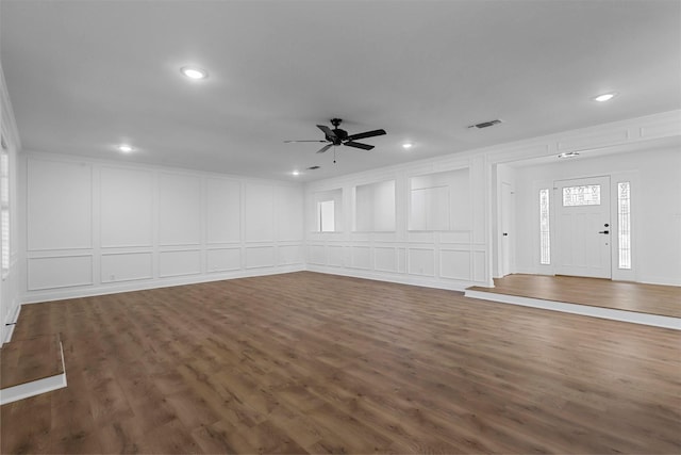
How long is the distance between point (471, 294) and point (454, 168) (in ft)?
8.15

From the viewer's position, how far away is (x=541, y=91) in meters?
3.40

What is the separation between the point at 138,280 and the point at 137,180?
2.11m

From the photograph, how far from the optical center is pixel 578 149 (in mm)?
4762

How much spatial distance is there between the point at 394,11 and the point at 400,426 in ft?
8.63

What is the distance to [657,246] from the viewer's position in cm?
591

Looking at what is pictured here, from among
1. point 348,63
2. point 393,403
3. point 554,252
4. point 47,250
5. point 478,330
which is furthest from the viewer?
point 554,252

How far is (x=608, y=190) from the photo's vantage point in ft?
21.3

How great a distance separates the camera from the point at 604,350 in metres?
3.15

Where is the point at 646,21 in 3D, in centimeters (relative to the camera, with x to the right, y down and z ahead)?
(216, -145, 226)

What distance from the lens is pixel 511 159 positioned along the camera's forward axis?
556 centimetres

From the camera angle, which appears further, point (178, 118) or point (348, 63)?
point (178, 118)

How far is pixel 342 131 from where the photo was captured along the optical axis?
408cm

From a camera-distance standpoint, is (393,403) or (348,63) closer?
(393,403)

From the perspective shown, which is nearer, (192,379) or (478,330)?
(192,379)

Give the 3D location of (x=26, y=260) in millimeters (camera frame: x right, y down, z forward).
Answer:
(-5421, 569, 5512)

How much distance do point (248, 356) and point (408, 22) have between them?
311 cm

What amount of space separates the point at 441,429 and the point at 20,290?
6.95 m

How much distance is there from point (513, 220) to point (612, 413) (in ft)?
20.3

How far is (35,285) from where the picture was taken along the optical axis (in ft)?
18.4

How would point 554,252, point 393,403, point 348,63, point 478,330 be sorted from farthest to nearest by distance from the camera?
point 554,252 → point 478,330 → point 348,63 → point 393,403

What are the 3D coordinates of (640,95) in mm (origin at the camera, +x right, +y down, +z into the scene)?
(3296, -1452, 3518)

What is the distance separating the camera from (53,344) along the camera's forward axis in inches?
125
